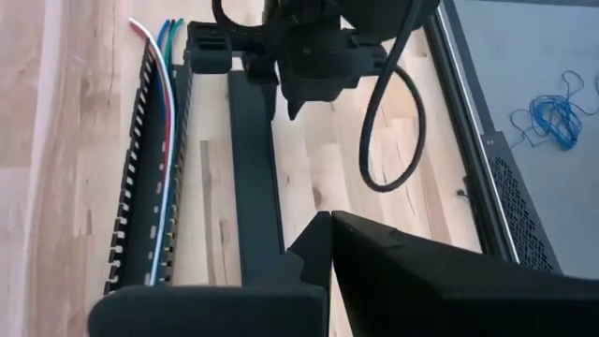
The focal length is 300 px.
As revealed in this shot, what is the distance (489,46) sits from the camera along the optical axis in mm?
1726

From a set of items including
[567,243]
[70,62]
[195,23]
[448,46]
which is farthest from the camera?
[567,243]

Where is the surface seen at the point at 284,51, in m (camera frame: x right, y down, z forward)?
(-0.013, -0.093, 0.237)

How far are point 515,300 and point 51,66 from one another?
484 millimetres

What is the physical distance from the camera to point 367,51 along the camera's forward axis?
27.3cm

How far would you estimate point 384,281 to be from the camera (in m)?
0.064

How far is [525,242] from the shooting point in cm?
72.5

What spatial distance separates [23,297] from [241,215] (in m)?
0.221

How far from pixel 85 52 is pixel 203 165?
8.19 inches

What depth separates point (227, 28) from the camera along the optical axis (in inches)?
10.29

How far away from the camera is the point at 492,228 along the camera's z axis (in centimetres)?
39.9

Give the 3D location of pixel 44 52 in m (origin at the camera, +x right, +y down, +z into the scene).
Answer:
(-0.313, -0.144, 0.366)

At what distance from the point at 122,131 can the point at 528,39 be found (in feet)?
7.435

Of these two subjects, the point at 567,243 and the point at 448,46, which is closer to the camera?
the point at 448,46

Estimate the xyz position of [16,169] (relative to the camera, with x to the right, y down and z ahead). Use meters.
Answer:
(-0.307, -0.001, 0.324)

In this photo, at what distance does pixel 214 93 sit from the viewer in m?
0.393

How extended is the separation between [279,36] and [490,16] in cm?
210.6

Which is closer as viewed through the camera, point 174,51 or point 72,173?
point 72,173

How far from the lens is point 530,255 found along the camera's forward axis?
0.718 m

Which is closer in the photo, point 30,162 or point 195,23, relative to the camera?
point 195,23

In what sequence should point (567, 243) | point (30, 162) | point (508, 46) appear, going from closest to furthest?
1. point (30, 162)
2. point (567, 243)
3. point (508, 46)

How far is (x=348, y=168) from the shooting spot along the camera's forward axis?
39.9 cm

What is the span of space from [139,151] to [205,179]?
0.259ft
